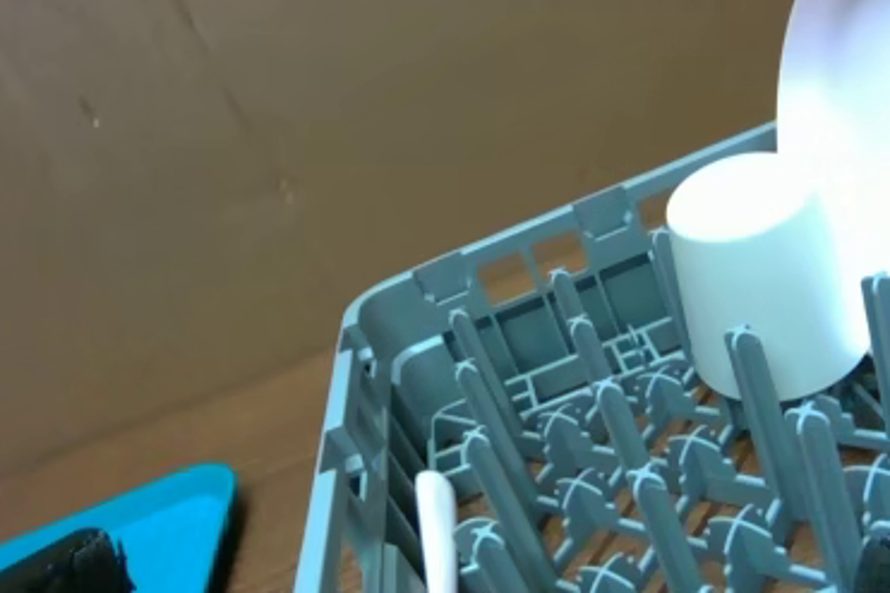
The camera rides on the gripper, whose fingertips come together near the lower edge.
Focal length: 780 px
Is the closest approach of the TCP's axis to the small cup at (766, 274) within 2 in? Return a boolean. false
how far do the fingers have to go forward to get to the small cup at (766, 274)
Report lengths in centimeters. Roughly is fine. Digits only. 20
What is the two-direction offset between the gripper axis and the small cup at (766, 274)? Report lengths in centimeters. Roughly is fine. right: 10, down: 5
